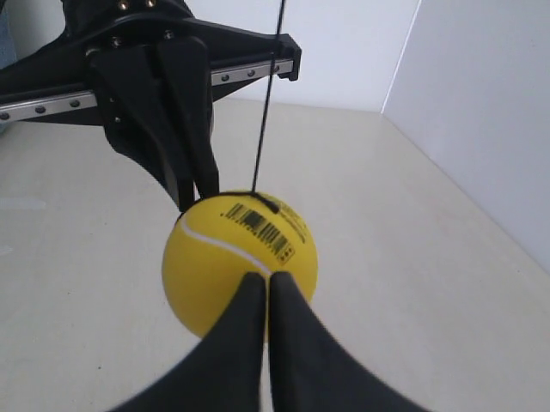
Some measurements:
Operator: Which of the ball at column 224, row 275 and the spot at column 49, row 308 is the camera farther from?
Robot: The spot at column 49, row 308
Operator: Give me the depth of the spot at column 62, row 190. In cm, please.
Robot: 50.4 cm
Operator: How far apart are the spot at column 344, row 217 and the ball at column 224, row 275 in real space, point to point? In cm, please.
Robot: 45.5 cm
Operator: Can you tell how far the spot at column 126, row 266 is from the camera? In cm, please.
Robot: 41.5 cm
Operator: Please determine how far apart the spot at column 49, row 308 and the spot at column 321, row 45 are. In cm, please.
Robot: 69.4 cm
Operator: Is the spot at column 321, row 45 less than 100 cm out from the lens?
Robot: Yes
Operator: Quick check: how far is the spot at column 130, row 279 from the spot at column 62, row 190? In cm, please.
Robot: 17.5 cm
